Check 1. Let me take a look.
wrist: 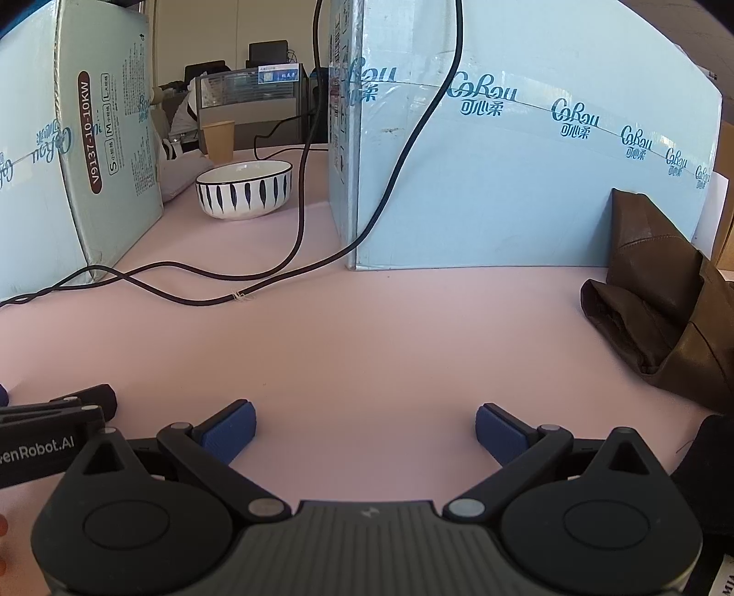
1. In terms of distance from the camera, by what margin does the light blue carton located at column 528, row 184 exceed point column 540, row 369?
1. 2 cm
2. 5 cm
2
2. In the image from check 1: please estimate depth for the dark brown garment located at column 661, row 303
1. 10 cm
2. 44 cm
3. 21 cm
3
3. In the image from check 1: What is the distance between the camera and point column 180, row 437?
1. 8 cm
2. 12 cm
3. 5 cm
1
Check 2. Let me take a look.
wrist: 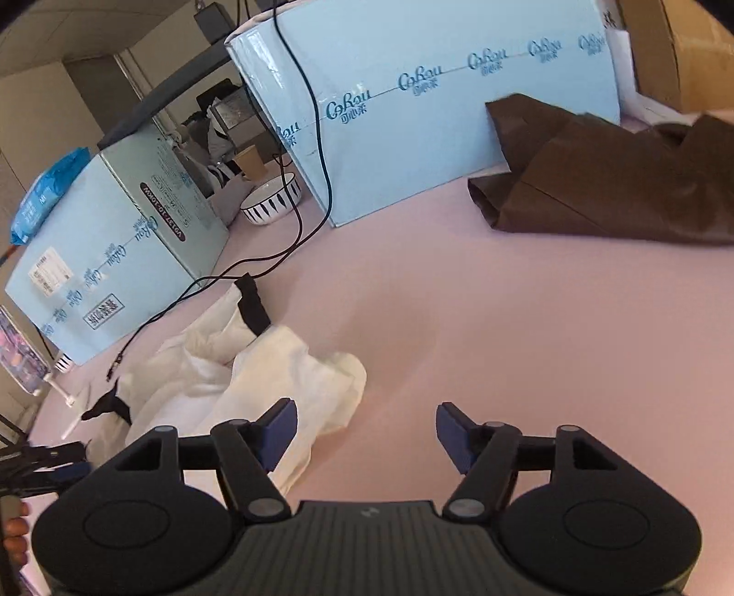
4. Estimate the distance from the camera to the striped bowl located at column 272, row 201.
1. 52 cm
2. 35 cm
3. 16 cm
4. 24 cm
1
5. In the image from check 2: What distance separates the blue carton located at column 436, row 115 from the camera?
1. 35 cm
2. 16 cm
1
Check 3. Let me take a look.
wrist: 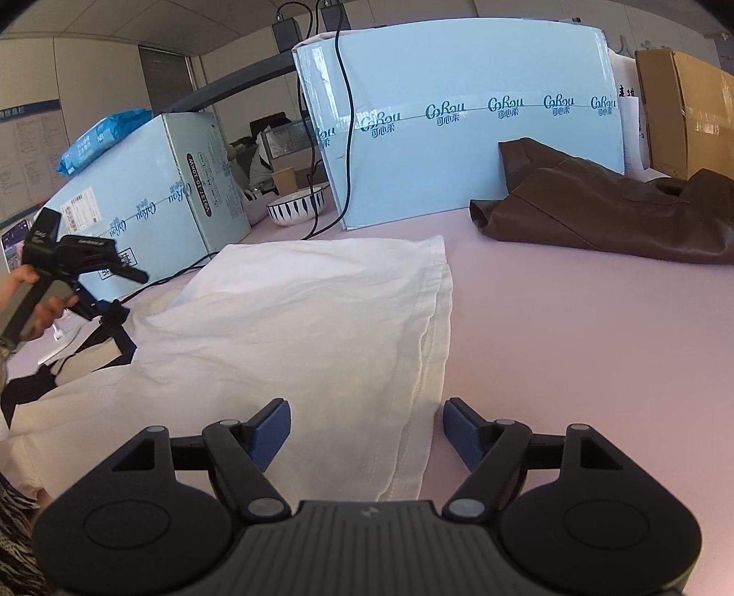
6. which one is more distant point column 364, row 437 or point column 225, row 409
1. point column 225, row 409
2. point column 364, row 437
1
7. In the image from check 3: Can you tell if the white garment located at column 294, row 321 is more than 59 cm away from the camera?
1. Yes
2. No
2
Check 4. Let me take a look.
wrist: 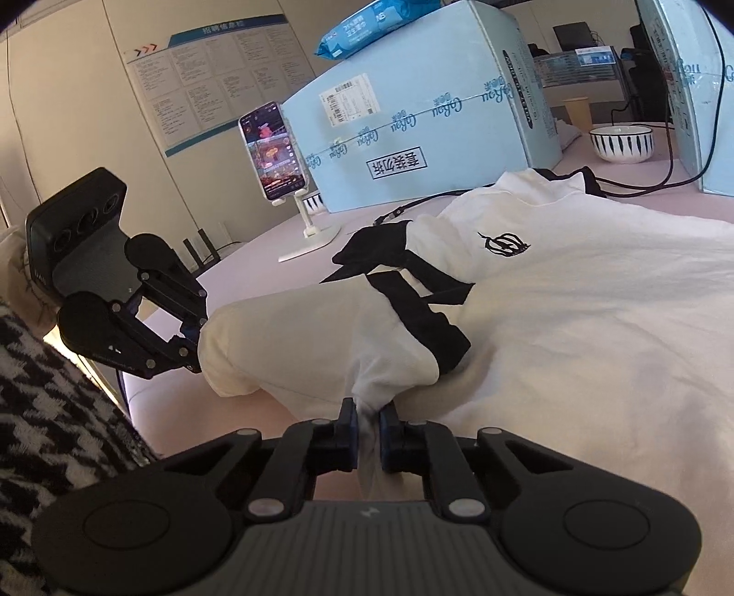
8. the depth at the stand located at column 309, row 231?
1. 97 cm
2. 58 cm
2
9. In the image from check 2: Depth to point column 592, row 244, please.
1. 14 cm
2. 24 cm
2
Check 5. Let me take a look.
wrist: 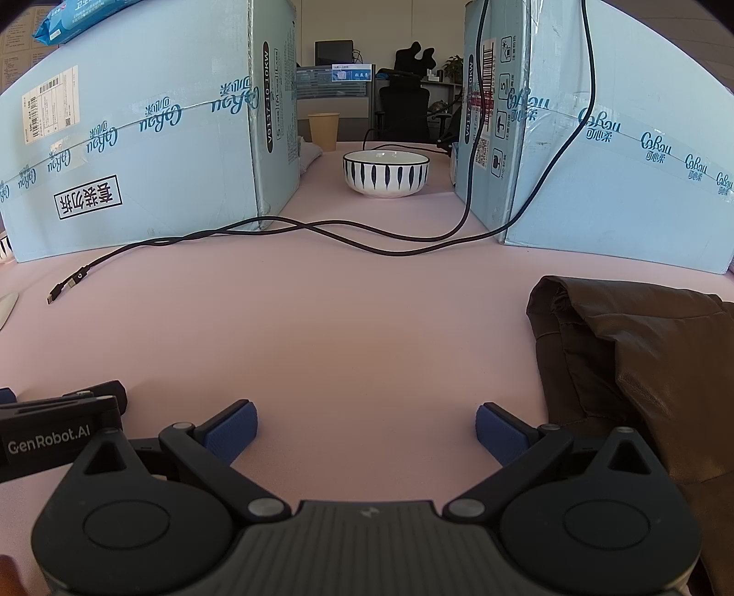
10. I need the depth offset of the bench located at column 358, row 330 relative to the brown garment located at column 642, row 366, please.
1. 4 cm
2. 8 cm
2
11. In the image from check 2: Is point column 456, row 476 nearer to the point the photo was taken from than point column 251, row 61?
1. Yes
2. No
1
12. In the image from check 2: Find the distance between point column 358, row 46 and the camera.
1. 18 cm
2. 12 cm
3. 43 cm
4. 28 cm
4
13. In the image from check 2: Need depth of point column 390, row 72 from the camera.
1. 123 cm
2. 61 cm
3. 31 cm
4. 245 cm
3
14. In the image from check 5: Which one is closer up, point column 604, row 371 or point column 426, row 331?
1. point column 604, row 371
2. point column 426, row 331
1
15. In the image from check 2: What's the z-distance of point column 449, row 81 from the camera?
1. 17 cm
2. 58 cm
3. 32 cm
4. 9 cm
3
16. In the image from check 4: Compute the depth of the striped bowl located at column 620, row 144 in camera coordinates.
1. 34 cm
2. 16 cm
1
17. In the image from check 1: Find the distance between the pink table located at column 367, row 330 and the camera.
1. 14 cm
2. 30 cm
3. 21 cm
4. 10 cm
3
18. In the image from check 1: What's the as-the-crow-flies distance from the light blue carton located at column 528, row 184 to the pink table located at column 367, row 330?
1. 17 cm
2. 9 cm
1
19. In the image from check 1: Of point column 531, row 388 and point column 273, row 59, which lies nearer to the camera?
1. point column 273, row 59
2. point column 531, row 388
2
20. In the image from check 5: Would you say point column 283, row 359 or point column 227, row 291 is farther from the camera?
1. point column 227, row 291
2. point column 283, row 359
1
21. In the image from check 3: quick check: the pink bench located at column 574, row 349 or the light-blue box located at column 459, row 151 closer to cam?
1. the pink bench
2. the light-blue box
1
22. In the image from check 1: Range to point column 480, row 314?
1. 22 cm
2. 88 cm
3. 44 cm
1
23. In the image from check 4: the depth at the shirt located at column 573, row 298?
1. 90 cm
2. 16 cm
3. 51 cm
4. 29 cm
2
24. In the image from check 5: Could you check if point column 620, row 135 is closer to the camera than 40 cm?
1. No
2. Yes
2
